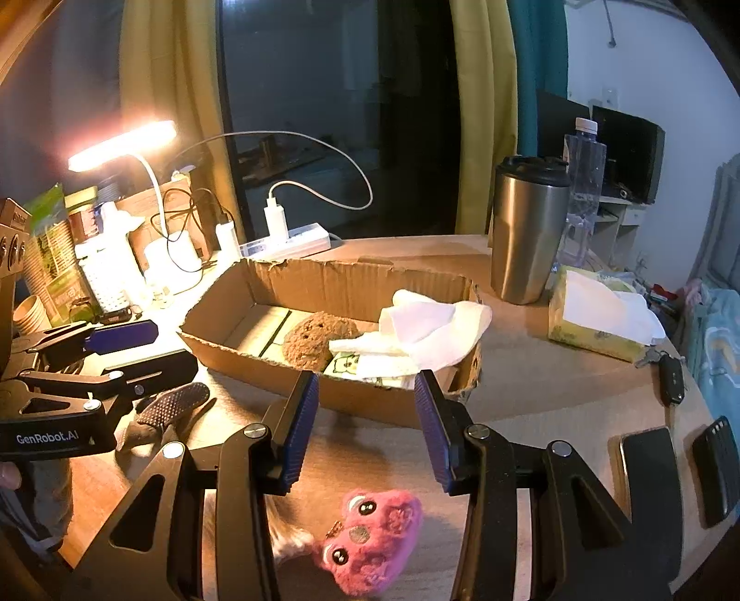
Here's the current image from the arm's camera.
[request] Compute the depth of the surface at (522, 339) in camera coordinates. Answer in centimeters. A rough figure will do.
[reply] From the lens, the surface at (522, 339) is about 27 cm away.
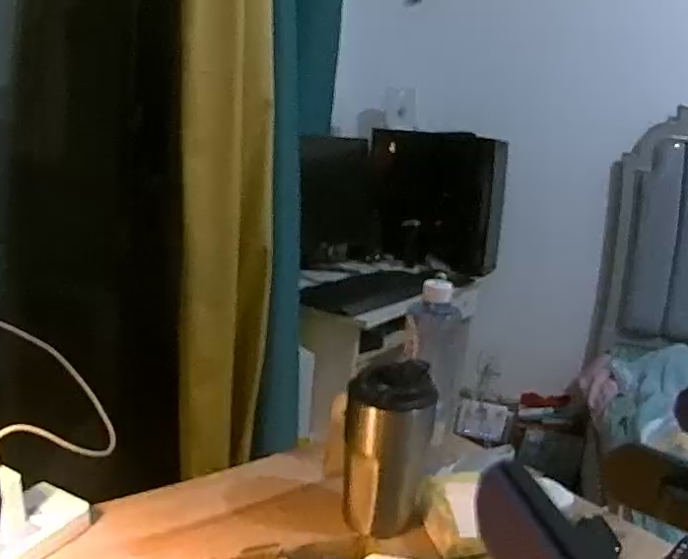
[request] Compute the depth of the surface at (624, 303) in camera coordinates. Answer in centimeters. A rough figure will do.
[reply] From the lens, the surface at (624, 303) is about 207 cm away.
